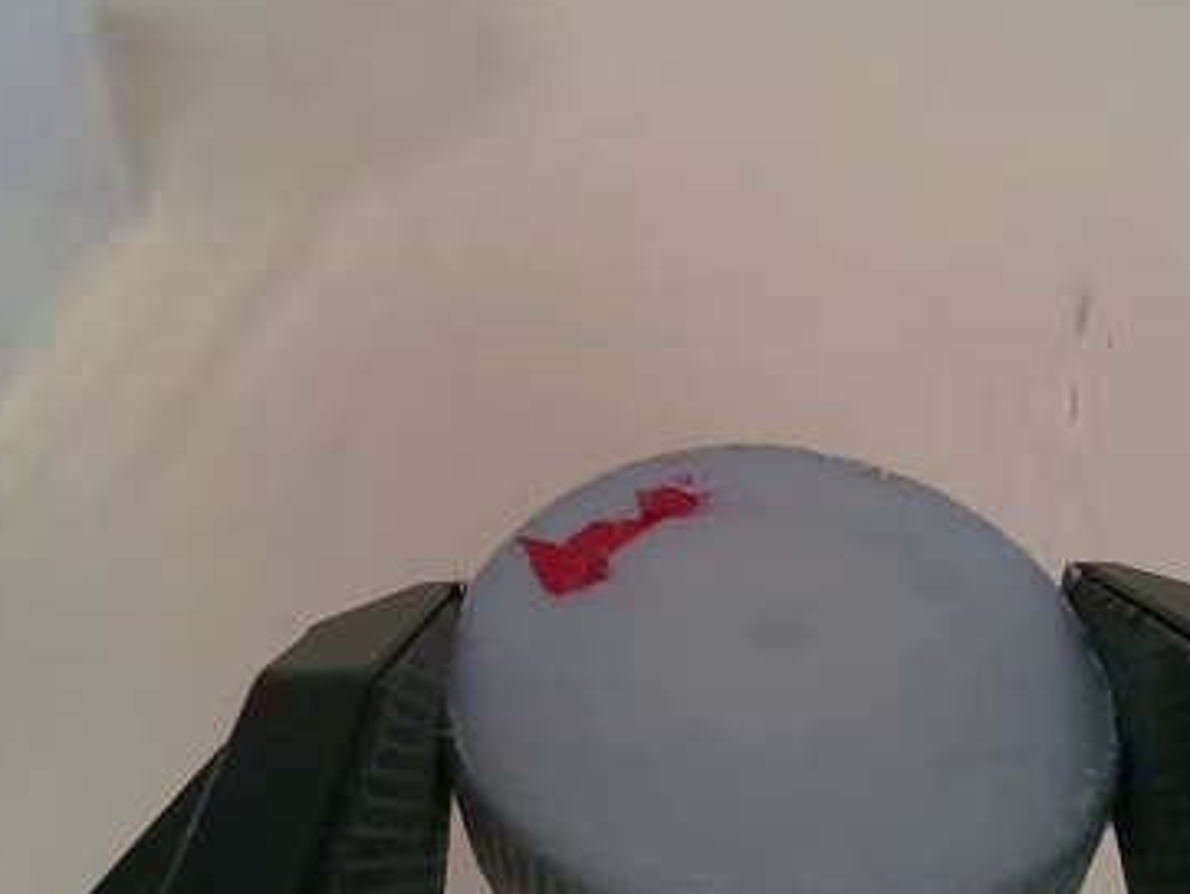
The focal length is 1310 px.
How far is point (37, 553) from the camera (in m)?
0.20
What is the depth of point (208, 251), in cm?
23.4
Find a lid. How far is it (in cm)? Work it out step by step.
Pixel: (774, 721)
Edges: (455, 741), (1116, 741)
Size in pixels = 1116 − 455 = 661 px
Actual size ≈ 4.5 cm
Depth = focal length × actual size / size in pixels = 1310 × 4.5 / 661 = 8.9 cm
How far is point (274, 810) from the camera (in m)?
0.07
